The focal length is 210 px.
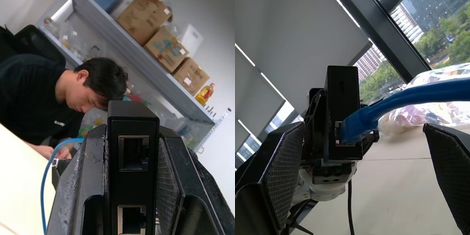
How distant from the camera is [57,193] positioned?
0.062 m

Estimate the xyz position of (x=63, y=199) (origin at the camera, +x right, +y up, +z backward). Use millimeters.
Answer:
(-15, -24, -61)

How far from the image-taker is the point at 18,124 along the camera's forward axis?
85.8cm

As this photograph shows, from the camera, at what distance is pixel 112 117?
0.080 metres

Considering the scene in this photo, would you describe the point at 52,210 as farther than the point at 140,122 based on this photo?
No

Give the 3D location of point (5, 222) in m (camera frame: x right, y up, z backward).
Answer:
(-0.170, -0.160, -0.315)

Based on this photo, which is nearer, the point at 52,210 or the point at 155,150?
the point at 52,210

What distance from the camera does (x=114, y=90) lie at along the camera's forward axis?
817 millimetres

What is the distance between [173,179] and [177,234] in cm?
1.8

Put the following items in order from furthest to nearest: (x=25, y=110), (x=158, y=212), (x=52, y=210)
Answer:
1. (x=25, y=110)
2. (x=158, y=212)
3. (x=52, y=210)

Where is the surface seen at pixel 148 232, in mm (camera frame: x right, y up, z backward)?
(12, -45, -84)

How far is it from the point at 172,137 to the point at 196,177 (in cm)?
2.0

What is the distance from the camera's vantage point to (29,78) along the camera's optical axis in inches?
30.38

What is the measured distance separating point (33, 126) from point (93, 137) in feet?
2.947

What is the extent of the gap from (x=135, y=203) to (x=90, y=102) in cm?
76.9

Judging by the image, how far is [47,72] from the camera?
2.699 ft

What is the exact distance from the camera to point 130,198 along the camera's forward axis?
3.27 inches

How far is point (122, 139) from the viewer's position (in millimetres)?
80

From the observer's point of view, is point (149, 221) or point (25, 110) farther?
point (25, 110)

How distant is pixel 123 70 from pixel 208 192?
2.754ft

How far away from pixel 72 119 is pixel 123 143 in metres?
1.015

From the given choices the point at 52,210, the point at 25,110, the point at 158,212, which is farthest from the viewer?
the point at 25,110

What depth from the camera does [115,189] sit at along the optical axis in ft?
0.268
